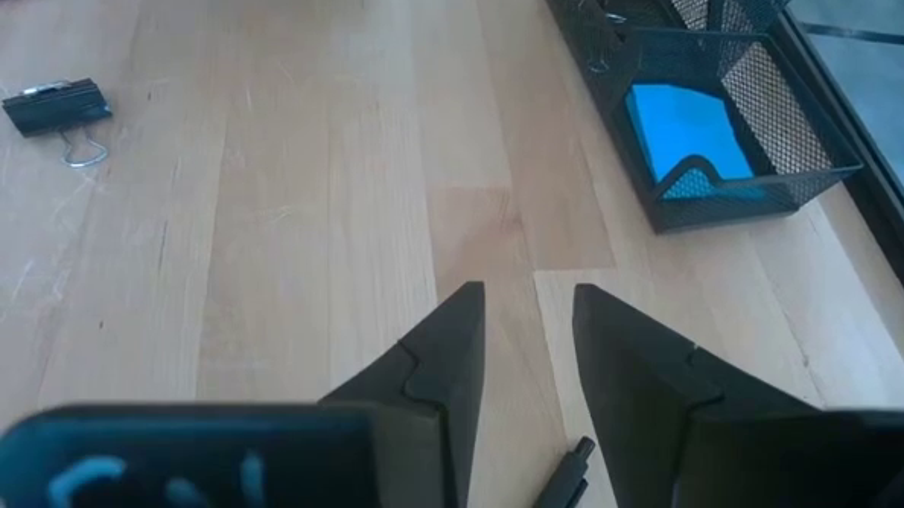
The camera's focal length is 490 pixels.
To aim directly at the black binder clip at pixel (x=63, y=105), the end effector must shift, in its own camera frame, up.
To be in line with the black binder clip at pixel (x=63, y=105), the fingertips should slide 193 mm to the left.
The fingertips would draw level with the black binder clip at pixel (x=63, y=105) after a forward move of 121 mm.
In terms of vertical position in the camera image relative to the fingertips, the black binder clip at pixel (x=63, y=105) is further up.
